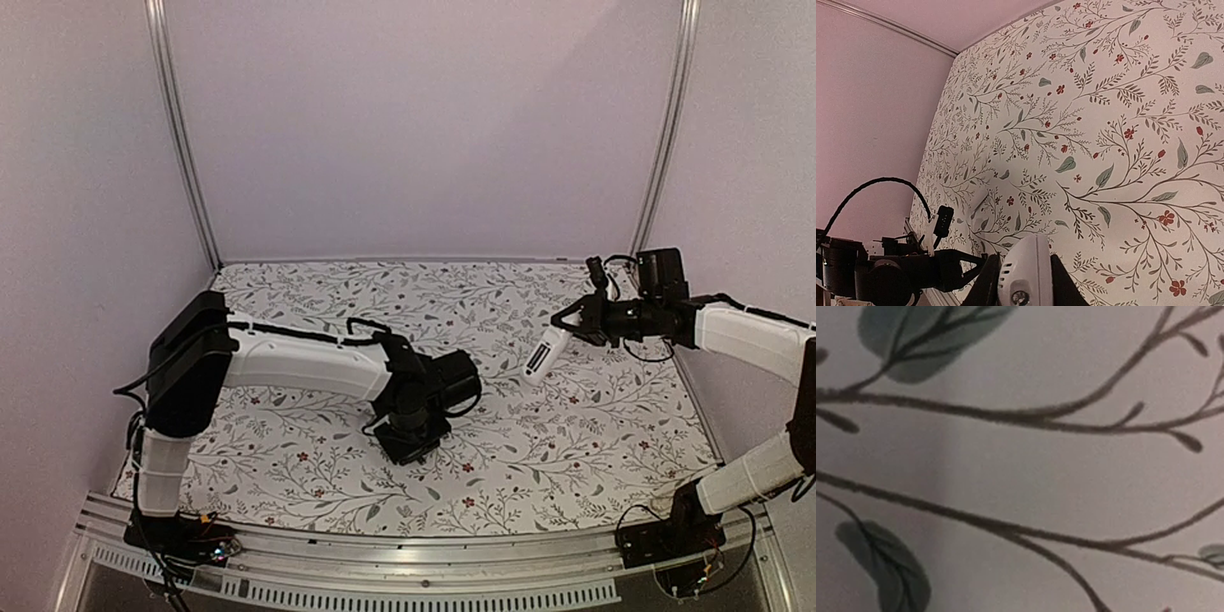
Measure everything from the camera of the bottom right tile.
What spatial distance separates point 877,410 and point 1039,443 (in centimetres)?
2.4

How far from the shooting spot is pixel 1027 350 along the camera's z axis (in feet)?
0.24

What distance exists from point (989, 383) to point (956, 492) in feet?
0.06

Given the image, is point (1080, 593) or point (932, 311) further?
point (1080, 593)

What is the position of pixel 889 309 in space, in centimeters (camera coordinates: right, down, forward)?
(-1.7, -2.0, 6.6)

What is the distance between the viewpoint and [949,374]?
7.2 cm

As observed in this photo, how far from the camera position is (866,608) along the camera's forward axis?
0.08 meters

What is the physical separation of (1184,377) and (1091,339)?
0.70 inches

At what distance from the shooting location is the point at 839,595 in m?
0.08

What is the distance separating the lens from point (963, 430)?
7.5 centimetres

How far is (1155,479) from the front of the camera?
87mm

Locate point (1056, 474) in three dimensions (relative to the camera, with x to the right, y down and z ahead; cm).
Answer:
(0.6, 0.2, 8.2)

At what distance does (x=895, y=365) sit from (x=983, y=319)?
14 millimetres

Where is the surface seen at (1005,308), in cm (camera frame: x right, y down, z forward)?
(-0.2, -2.1, 7.1)

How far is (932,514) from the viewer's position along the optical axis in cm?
7.8

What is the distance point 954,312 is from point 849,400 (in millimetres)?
19

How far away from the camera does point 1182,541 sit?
94 millimetres

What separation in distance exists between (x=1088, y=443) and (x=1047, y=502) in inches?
0.45

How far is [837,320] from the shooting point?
0.07 m
